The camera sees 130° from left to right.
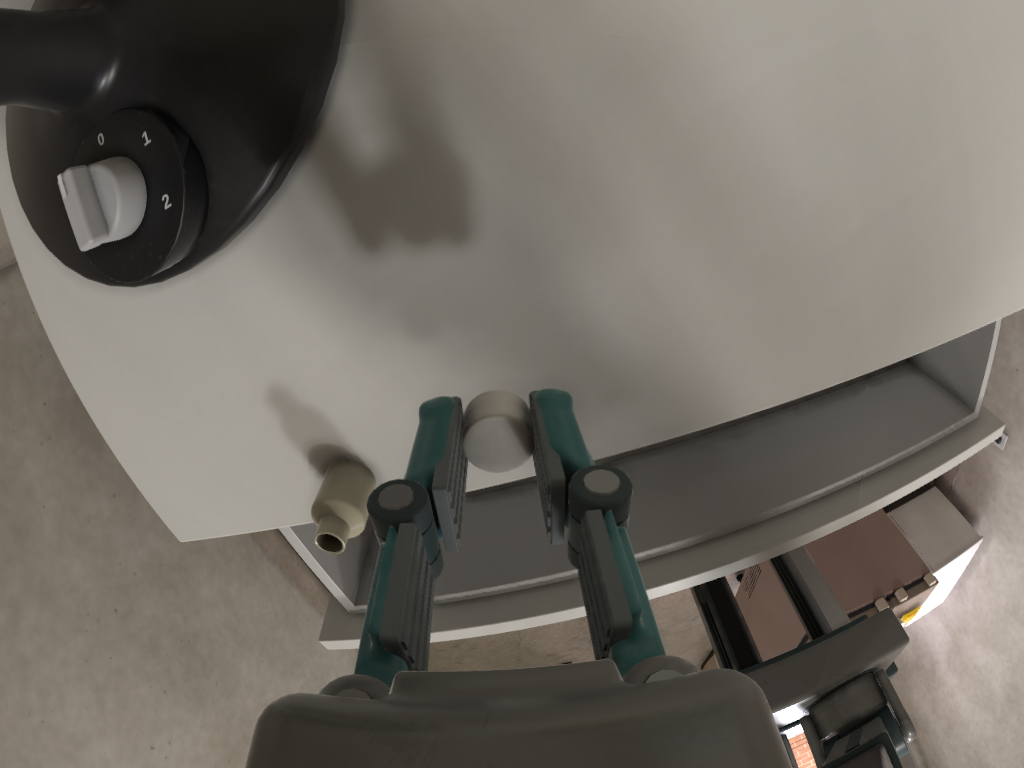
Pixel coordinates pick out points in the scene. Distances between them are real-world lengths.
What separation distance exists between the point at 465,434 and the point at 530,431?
0.02 m

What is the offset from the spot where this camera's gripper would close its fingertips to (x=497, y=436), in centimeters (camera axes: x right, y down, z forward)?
(0.0, -0.5, -0.1)

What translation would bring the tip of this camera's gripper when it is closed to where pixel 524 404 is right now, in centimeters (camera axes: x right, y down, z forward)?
(0.8, -1.4, 0.9)

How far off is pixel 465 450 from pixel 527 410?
2.3cm

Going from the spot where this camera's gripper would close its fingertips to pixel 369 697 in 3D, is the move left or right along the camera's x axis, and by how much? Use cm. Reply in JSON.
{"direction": "left", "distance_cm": 1.8}

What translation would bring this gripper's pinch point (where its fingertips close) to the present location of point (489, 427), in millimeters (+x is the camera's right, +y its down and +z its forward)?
(-3, -8, -2)

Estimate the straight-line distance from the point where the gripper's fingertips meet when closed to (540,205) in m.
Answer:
0.10

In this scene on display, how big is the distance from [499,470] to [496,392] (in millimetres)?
25

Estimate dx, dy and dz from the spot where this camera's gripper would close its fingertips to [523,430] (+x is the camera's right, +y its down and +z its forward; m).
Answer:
(0.007, -0.007, -0.001)

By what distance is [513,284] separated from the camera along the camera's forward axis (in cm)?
18.0

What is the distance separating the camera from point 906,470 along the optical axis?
12.38 inches

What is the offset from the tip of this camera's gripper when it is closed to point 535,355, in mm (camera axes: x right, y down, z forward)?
(14, -33, 61)

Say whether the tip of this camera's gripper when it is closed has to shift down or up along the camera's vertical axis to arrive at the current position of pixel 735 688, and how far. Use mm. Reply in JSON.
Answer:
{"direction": "down", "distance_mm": 18}

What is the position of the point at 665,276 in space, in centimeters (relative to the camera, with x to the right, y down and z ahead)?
(6.5, -4.6, 18.1)

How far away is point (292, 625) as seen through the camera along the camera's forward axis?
141.8 centimetres

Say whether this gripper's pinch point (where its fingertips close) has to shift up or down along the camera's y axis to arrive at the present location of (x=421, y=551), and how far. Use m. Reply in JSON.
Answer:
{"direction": "down", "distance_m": 0.017}

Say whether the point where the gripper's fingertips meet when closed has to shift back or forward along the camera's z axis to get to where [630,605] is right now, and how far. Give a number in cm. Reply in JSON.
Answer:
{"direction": "back", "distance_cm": 6.3}

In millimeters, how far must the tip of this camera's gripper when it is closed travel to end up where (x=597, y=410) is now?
88

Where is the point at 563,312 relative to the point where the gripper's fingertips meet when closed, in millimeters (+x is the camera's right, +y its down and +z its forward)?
(26, -50, 52)

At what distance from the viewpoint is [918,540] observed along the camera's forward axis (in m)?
1.47
